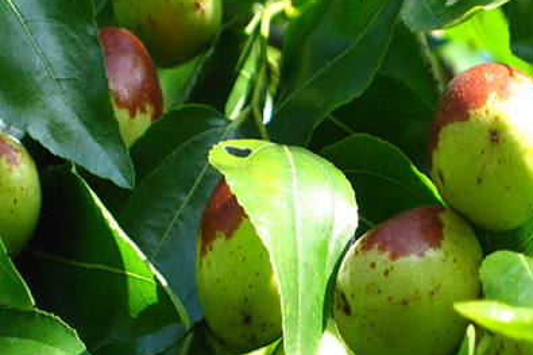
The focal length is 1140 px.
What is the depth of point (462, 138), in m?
0.217
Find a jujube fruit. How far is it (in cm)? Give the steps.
Location: (235, 276)
Opposite edges: (219, 181), (253, 350)
Apparent size = √((253 − 219)² + (350 − 181)²) = 172 px
Actual size ≈ 3.4 cm
Distance from the camera = focal length × actual size ÷ apparent size = 1140 × 3.4 ÷ 172 = 22.5 cm
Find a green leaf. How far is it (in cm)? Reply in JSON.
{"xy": [294, 232], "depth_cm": 20.0}
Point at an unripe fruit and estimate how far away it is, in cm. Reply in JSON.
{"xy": [408, 289], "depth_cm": 20.9}
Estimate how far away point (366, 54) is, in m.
0.244
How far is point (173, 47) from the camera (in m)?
0.297
